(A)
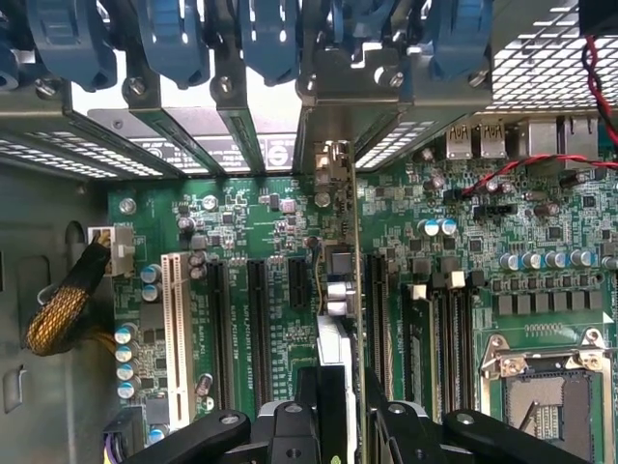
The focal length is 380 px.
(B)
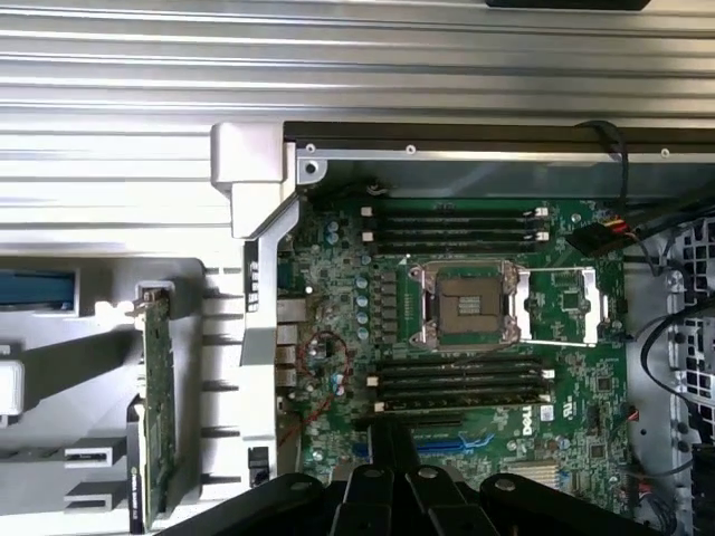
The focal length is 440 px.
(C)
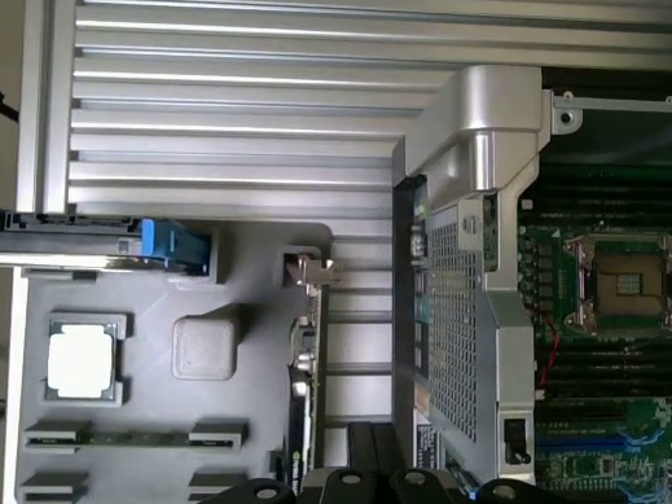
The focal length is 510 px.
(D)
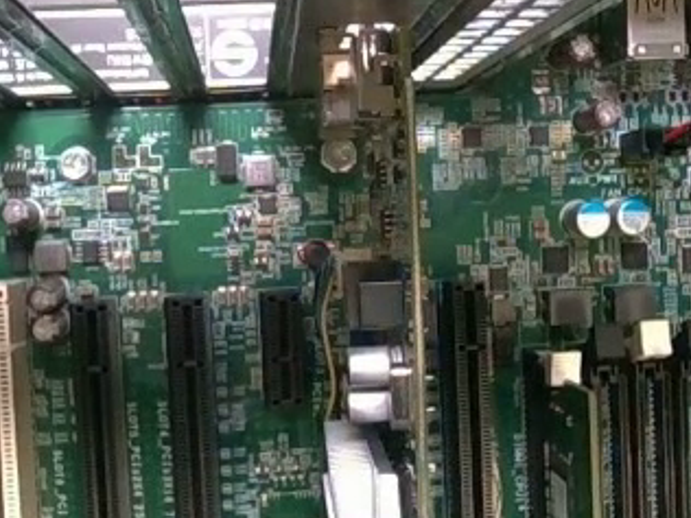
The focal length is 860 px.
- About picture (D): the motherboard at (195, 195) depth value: 192 mm
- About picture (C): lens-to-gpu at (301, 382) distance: 305 mm
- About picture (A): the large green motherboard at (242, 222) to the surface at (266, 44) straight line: 127 mm
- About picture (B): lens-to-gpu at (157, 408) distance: 305 mm
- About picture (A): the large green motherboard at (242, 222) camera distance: 198 mm
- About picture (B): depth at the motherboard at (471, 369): 368 mm
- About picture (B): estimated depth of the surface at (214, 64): 380 mm
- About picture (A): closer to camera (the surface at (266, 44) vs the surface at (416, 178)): the surface at (266, 44)
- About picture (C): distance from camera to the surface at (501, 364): 220 mm
